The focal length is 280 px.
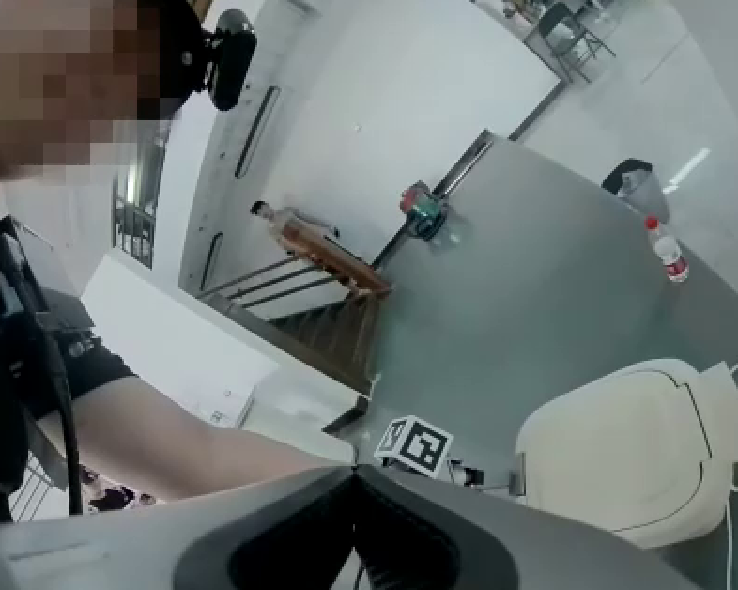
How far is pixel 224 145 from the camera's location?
3244mm

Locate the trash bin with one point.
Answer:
(641, 450)

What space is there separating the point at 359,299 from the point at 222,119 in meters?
2.499

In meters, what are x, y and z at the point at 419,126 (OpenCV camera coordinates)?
(0.620, -2.064, 3.261)

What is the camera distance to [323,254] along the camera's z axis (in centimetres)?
303.8

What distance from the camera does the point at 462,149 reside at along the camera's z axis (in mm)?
3316

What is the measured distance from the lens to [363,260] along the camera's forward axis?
4361 millimetres

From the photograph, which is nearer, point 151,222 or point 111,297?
point 111,297

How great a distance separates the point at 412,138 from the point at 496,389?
328.4 cm

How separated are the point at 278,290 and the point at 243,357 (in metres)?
2.505

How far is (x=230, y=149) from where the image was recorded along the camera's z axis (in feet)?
11.086

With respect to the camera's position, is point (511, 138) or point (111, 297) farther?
point (511, 138)

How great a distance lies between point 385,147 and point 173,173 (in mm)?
2554

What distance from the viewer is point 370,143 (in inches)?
136.21

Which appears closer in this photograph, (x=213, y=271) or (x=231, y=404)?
(x=231, y=404)

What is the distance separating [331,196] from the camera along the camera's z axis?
12.783 feet

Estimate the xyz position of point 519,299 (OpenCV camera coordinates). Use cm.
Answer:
(69.0, 1.0, 122.8)

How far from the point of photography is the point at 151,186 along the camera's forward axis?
10.396ft
